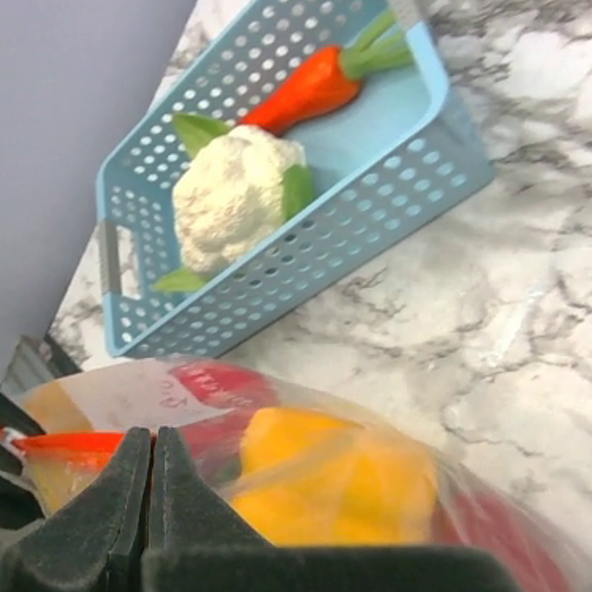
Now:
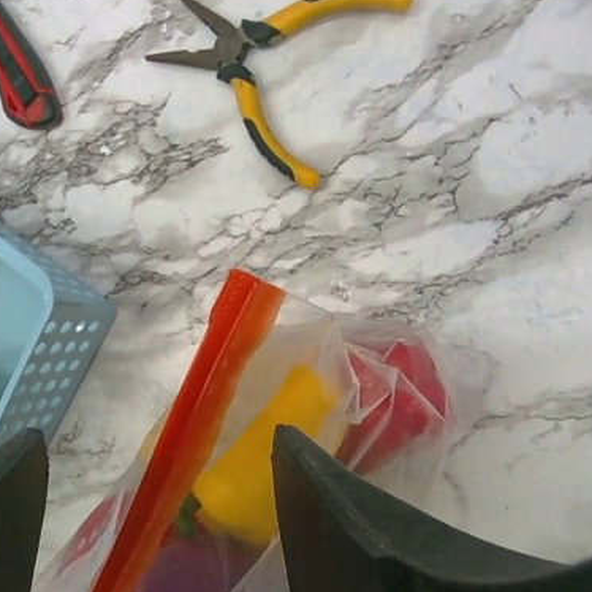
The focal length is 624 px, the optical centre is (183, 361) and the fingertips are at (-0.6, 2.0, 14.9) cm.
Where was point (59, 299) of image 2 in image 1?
[443, 119]
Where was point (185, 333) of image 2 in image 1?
[553, 235]
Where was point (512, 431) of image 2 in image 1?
out of view
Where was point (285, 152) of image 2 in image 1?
out of view
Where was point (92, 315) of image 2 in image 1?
[465, 166]
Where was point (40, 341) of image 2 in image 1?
[397, 153]
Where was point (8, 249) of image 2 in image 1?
[424, 46]
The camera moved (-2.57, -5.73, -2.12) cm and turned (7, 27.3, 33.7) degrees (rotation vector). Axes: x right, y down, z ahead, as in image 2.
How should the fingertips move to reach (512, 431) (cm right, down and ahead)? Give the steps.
Match in image 1: out of view, so can't triangulate
Depth by eye ~ 32.1 cm
Right of the camera ~ 17.1 cm
Down from the camera ~ 3.7 cm
From the fingertips = (right, down, depth) - fingertips = (17.1, 3.7, 32.1) - (-0.6, 2.0, 14.9) = (17.7, 1.7, 17.2) cm
Between the fingers? no
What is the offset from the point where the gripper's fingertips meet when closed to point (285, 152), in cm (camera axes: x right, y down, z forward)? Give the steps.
Match in image 1: out of view, so can't triangulate
Depth by eye ~ 35.7 cm
Right of the camera = (x - centre x) * depth / focal length = (285 - 183) * 35.7 / 624 = 5.8 cm
Down from the camera = (y - centre y) * depth / focal length = (152 - 361) * 35.7 / 624 = -12.0 cm
From the fingertips = (right, down, depth) - fingertips = (5.8, -12.0, 35.7) - (-0.6, 2.0, 14.9) = (6.4, -14.0, 20.8) cm
Between the fingers? no
